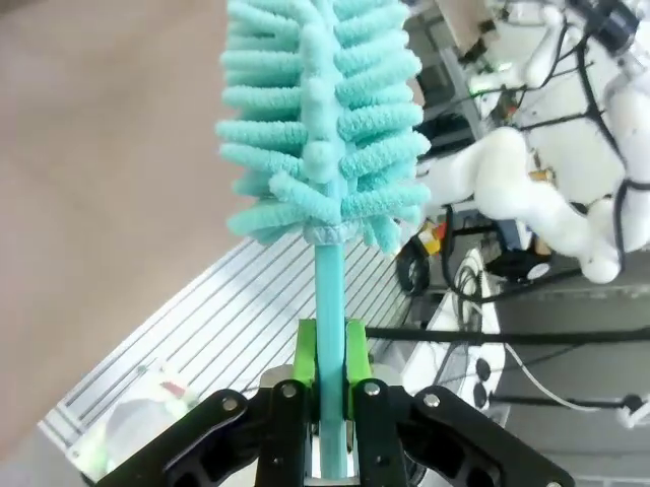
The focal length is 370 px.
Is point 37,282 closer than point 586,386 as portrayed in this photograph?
Yes

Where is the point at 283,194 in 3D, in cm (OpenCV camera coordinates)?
(-1.1, -1.5, 9.9)

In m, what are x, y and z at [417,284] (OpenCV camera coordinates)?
(0.275, 0.106, 1.070)

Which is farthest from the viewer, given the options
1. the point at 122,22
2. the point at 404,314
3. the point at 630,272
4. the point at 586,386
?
the point at 630,272

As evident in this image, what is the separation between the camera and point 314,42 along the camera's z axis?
9.5 cm

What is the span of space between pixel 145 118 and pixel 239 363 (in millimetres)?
455

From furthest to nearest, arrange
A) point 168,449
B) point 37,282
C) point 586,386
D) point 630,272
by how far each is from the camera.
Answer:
point 630,272
point 586,386
point 37,282
point 168,449

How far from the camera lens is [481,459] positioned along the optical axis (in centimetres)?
7.5

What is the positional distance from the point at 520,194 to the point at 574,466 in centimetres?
245.0

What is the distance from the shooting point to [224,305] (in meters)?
0.646

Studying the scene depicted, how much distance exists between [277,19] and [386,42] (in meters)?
0.035

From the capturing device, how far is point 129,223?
40.1cm

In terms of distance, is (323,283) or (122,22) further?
(122,22)

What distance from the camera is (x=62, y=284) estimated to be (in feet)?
1.103

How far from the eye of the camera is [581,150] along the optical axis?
2743 millimetres

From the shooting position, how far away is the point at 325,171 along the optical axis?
99 mm

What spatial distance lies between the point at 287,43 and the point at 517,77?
6.359 feet

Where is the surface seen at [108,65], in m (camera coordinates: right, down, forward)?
(-0.280, -0.237, 0.377)

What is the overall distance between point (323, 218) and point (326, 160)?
16 millimetres

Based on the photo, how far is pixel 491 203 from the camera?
0.727 m

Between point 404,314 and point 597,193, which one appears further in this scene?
point 597,193

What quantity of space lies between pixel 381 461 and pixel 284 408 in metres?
0.032

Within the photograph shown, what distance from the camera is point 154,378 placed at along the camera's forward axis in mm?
531
